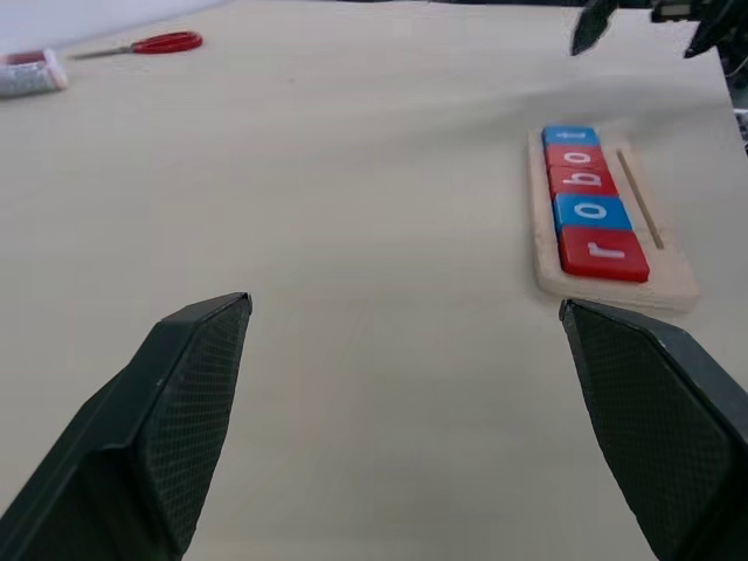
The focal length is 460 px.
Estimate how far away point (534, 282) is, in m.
0.213
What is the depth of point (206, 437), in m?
0.076
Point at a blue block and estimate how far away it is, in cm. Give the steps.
Location: (590, 210)
Edges: (554, 213), (624, 211)
Size in pixels = √((624 - 554)² + (213 - 211)²) = 70 px
Real size ≈ 3.6 cm
Depth = focal length · real size / size in pixels = 460 · 3.6 / 70 = 23.7 cm
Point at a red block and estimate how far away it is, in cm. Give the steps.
Location: (593, 251)
Edges: (560, 248), (644, 258)
Size in pixels = √((644 - 560)² + (258 - 248)²) = 85 px
Real size ≈ 3.6 cm
Depth = focal length · real size / size in pixels = 460 · 3.6 / 85 = 19.5 cm
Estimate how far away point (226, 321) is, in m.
0.085
